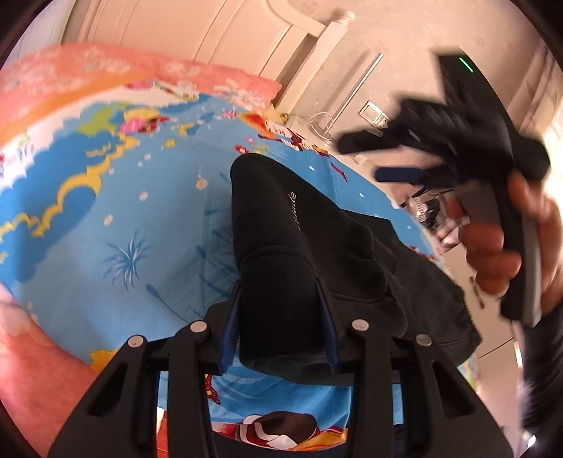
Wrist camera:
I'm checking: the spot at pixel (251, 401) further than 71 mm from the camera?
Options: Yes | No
Yes
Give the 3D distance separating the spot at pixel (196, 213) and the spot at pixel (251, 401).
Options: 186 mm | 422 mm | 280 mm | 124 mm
186 mm
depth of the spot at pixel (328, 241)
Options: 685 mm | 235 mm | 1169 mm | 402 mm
235 mm
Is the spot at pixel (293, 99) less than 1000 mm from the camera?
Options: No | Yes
Yes
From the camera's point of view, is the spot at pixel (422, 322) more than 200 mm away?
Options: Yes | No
Yes
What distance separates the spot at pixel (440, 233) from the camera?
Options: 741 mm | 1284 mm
741 mm
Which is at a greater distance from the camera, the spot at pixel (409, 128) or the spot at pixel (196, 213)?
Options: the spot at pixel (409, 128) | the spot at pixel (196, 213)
the spot at pixel (196, 213)
